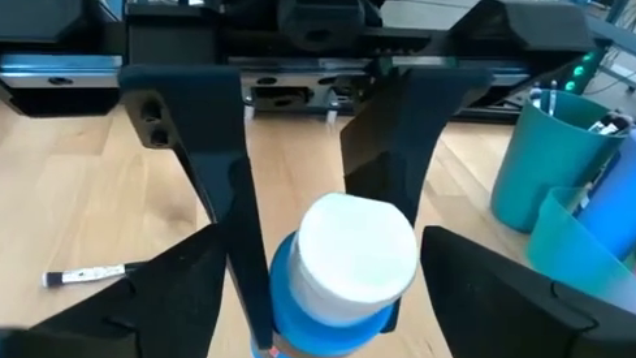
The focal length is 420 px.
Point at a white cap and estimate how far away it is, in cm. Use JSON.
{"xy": [353, 261], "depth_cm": 9.0}
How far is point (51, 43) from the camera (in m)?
0.098
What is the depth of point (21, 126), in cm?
43.5
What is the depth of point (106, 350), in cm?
5.0
